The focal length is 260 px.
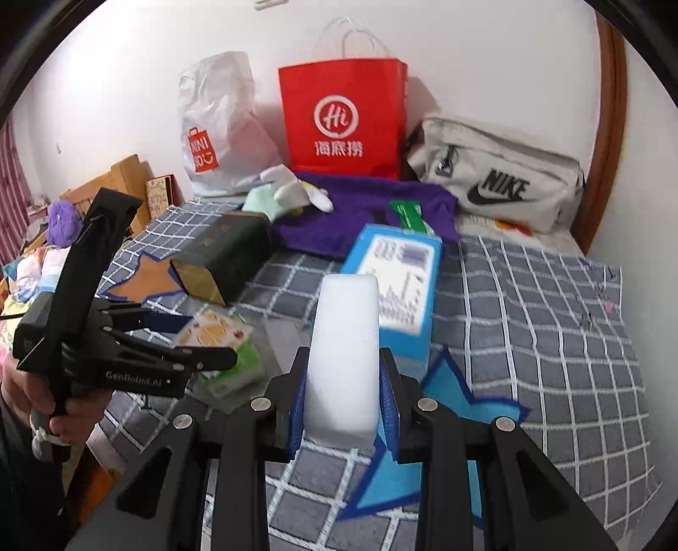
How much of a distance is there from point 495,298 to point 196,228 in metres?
0.501

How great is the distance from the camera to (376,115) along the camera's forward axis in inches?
15.28

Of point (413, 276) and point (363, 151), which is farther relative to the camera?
point (363, 151)

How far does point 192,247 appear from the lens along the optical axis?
273mm

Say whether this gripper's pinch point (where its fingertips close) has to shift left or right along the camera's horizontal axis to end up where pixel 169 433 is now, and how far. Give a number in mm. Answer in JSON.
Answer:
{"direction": "left", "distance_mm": 53}

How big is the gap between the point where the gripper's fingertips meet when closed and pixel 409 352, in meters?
0.064

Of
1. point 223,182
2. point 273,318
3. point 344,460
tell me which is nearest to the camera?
point 344,460

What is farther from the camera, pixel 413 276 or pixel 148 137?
pixel 148 137

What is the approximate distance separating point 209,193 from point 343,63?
0.409 m

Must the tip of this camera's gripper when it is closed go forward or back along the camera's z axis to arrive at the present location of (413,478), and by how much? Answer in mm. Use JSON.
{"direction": "forward", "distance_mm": 19}

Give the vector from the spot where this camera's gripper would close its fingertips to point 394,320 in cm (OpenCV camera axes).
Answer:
(3.6, -1.2, 6.3)

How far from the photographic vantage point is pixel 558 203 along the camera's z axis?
0.350 meters

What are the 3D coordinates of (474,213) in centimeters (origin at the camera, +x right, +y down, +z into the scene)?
(24.3, -14.0, 43.0)

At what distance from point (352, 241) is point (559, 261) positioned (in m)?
0.355

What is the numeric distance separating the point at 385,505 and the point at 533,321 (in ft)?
0.800

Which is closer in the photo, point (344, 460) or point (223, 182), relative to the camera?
point (344, 460)

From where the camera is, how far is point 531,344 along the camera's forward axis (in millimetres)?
218

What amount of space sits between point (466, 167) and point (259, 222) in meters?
0.355

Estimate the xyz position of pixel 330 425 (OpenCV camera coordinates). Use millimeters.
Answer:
(-5, 45, 77)

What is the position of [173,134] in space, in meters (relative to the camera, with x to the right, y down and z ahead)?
(-0.568, -0.511, 0.618)

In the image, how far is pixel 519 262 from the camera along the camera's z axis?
33.0cm

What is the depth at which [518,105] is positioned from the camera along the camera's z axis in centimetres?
36.2

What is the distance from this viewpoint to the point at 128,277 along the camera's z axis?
0.335 metres

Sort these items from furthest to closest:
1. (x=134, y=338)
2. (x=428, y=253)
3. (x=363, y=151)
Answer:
(x=363, y=151) > (x=428, y=253) > (x=134, y=338)

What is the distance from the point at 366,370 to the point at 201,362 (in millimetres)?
131

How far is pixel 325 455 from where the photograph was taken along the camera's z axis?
0.555ft

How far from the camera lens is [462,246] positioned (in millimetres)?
352
